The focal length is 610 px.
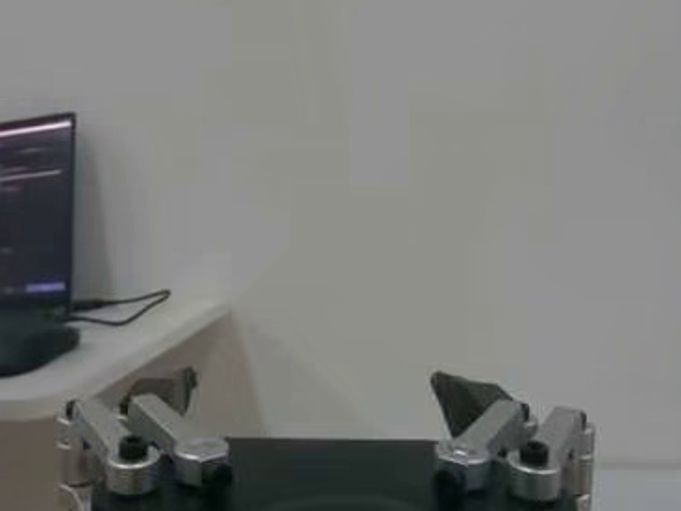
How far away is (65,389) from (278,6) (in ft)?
1.623

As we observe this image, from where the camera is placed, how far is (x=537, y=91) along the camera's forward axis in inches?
26.16

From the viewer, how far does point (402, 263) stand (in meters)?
0.706

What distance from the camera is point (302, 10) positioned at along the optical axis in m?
0.702

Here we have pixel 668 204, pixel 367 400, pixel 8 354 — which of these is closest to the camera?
pixel 8 354

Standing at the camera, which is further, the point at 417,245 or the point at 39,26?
the point at 39,26

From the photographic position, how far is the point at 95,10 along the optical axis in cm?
75.1

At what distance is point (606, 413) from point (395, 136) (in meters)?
0.377

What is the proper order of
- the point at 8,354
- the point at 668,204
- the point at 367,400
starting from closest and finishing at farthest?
the point at 8,354 < the point at 668,204 < the point at 367,400

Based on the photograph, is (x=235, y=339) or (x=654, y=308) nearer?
(x=654, y=308)

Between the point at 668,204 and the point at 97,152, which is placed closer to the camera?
the point at 668,204

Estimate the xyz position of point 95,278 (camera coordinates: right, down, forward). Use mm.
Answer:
(-323, 30, 779)

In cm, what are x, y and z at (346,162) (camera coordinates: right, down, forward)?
(0.6, -10.9, 70.8)

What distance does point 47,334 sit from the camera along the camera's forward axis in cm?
51.0

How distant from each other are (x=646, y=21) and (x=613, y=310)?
30.1 centimetres

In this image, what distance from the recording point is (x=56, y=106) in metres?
0.772

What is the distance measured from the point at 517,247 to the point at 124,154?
0.490 metres

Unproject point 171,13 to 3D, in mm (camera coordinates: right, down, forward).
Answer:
(-211, -301, 732)

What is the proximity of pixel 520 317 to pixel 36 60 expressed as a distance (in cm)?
69.1

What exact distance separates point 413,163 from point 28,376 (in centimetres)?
44.7

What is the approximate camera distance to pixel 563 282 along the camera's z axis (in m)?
0.676

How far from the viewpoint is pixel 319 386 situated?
0.736 metres

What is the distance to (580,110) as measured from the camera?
0.659m
